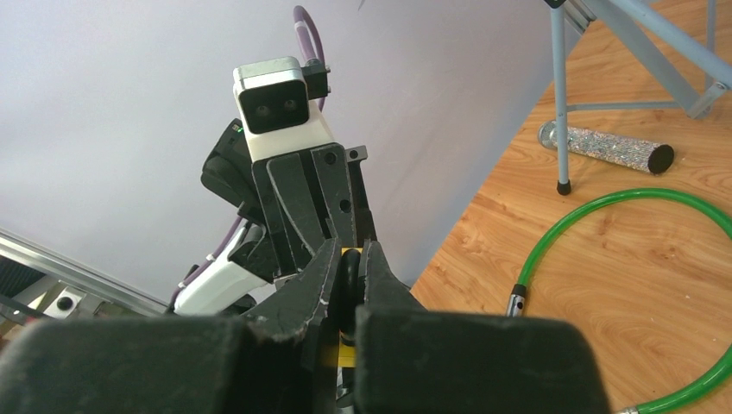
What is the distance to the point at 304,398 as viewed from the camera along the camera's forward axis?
0.062 meters

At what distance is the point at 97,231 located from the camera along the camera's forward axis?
707 millimetres

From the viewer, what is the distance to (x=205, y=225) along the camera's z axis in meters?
0.749

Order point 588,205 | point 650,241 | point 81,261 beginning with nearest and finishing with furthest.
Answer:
point 650,241 < point 588,205 < point 81,261

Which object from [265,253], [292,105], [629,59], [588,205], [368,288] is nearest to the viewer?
[368,288]

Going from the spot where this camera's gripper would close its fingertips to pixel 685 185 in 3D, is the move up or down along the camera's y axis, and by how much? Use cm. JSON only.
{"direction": "up", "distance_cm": 4.1}

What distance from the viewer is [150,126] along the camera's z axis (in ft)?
2.251

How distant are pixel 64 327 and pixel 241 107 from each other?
0.700 feet

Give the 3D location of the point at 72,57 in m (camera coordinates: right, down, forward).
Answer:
(-0.502, -0.255, 0.634)

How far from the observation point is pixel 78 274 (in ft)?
2.302

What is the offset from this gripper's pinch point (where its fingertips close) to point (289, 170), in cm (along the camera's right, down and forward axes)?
(-4.0, -4.0, 8.3)

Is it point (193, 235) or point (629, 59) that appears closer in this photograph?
point (629, 59)

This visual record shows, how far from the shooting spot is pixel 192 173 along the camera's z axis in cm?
72.0

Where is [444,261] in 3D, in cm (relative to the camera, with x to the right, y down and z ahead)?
(17.0, 11.9, 77.2)

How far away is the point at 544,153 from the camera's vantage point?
688 millimetres

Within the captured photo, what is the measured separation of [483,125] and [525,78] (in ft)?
0.461

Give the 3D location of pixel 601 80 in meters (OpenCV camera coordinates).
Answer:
(0.431, -0.224, 0.661)

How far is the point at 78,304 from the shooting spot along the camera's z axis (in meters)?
0.695

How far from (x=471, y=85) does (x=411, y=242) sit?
0.373 metres

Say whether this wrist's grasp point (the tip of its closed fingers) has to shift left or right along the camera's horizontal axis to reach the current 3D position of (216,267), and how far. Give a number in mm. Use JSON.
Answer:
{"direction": "left", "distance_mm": 161}

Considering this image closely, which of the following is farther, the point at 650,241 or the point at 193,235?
the point at 193,235

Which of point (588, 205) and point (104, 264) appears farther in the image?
point (104, 264)

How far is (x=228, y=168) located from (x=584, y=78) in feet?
2.307

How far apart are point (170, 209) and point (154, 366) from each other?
2.570 feet

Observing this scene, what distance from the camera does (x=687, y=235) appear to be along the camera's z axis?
408 mm

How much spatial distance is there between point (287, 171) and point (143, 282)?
67.4 cm

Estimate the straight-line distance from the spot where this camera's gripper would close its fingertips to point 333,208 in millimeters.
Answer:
83
